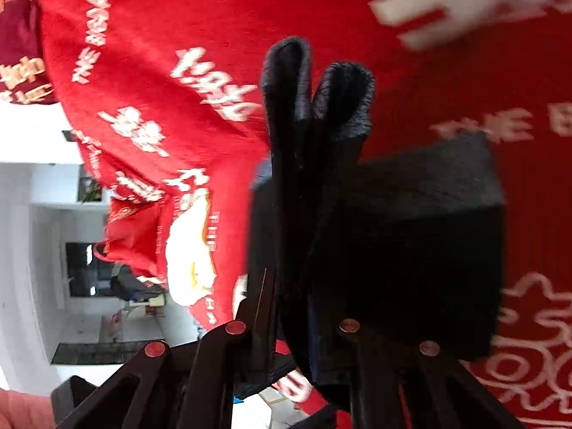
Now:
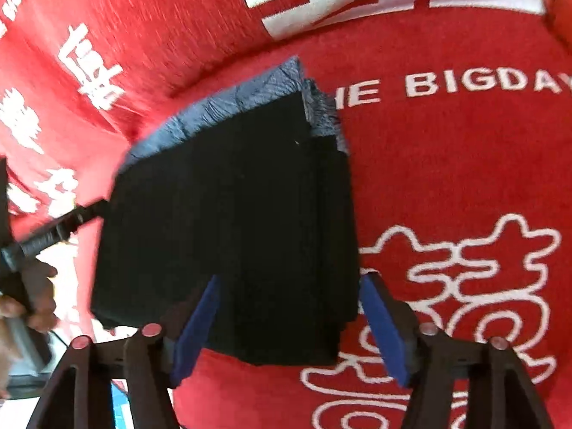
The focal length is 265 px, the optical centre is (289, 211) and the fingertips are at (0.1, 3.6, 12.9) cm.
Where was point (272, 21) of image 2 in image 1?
[410, 38]
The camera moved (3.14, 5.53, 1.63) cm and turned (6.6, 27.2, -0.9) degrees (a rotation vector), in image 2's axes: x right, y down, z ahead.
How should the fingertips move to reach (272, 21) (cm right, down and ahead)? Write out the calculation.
Match in image 1: (410, 38)
Lens distortion: too large to triangulate
Depth by eye ≈ 20.6 cm
Right of the camera ≈ -1.6 cm
Down from the camera ≈ -18.2 cm
From the fingertips = (right, down, depth) - fingertips = (-1.6, -18.2, 20.6) - (0.1, 3.6, 12.9) = (-1.7, -21.8, 7.7) cm
Between the fingers? no
